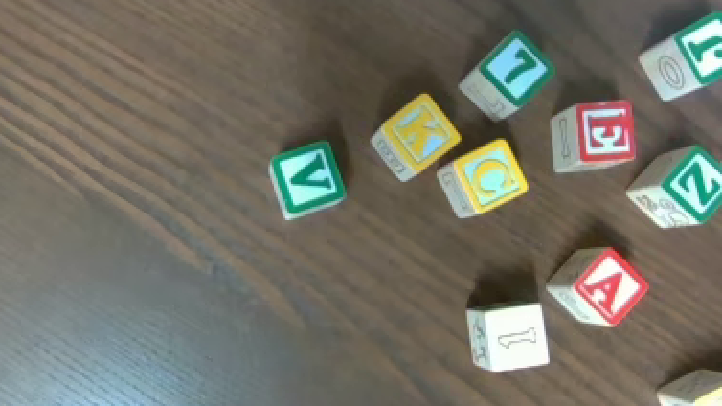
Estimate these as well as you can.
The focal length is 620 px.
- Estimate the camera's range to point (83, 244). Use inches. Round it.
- 12 inches
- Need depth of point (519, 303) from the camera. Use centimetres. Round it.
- 32 centimetres
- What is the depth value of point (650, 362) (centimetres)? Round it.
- 36 centimetres
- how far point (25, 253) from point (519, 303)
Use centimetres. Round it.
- 26 centimetres
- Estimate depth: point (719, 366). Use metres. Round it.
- 0.36 metres
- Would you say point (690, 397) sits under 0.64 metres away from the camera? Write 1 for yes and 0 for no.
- 1
